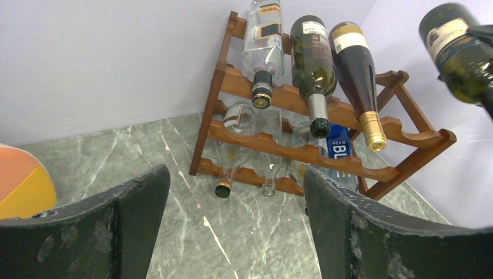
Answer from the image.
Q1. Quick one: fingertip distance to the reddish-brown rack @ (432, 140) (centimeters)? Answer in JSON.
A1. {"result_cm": 44.7}

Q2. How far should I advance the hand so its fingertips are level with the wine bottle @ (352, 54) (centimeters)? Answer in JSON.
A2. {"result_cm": 34.9}

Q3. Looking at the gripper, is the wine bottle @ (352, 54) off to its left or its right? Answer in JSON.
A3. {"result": "right"}

